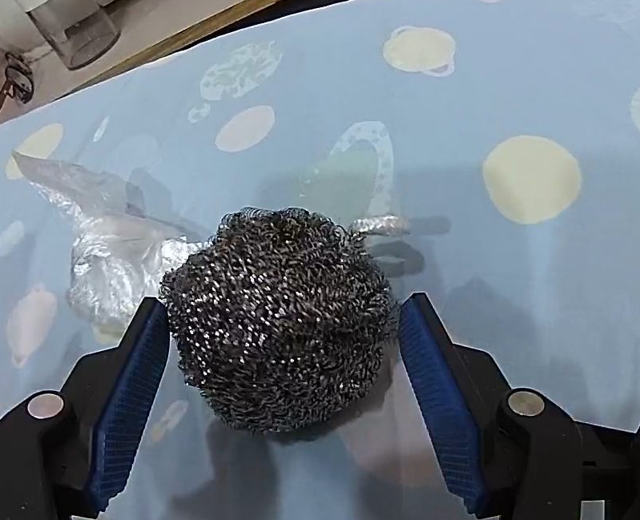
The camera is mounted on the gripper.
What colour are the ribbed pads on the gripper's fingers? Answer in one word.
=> Blue
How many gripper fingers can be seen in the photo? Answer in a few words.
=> Two fingers
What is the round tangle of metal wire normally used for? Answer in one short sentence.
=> It is used for scrubbing dirty pots and pans.
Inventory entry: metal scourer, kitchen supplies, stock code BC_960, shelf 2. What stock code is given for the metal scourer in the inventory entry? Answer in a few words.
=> BC_960
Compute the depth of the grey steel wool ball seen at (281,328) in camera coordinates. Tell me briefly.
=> Close to 11.1 cm.
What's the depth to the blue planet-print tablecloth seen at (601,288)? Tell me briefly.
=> About 13.1 cm from the camera.
